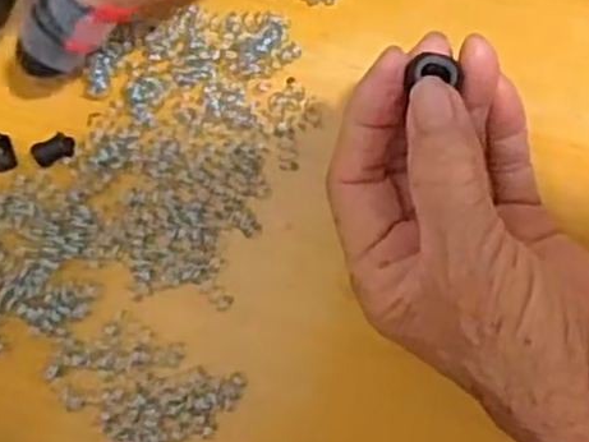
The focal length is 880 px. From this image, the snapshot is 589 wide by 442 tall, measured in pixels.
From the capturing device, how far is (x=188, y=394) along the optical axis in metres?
0.333

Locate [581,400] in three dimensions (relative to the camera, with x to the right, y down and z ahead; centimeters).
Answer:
(8.0, 5.0, 24.0)

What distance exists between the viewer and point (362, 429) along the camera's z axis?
32.3cm

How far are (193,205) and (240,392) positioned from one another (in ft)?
0.234

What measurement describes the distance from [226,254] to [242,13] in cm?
9.5

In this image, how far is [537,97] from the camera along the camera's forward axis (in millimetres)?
327

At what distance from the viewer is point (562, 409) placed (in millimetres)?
241

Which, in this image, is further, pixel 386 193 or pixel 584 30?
pixel 584 30

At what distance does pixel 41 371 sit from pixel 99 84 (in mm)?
109

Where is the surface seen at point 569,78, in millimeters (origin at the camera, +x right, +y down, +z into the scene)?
(106, -55, 326)

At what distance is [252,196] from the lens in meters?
0.340

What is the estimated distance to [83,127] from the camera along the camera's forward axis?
0.353 m

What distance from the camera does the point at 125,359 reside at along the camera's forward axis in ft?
1.111

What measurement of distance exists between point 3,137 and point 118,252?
6.4 centimetres

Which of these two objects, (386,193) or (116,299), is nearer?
(386,193)

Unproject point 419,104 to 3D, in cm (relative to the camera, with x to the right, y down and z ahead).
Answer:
(3.8, -3.6, 26.4)

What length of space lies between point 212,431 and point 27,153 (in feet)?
0.415

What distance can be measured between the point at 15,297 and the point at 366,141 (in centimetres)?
15.0

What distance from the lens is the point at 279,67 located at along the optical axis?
343 mm

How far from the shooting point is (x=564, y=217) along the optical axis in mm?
321
